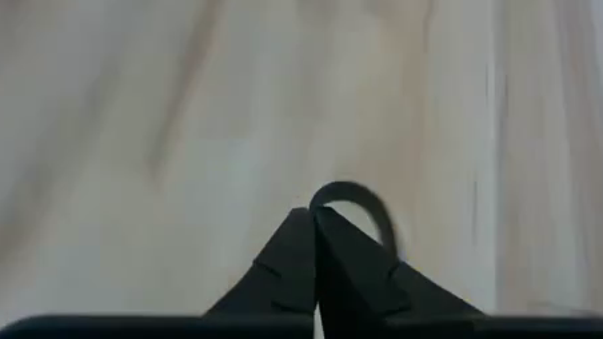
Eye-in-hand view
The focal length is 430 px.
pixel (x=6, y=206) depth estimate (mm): 195
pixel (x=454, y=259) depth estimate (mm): 220
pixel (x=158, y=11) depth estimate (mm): 249
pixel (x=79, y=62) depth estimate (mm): 229
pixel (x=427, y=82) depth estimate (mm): 258
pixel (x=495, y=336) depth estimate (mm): 37
